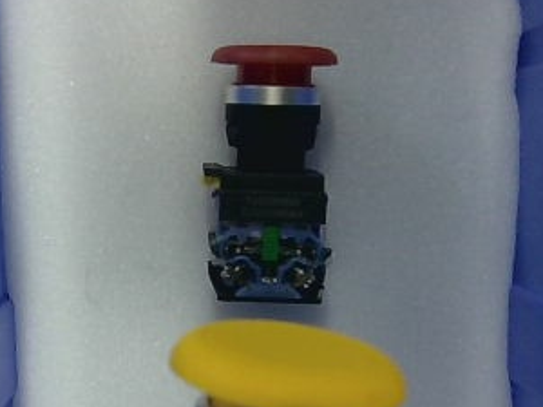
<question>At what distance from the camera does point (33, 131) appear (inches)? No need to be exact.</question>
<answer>11</answer>
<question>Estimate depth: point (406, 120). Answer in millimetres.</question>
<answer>285</answer>
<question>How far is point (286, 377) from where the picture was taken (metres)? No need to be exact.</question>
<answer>0.15</answer>
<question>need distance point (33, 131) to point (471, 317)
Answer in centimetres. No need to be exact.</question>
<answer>16</answer>
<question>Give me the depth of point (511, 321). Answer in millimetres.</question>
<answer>289</answer>
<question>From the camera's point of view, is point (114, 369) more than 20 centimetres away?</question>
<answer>Yes</answer>
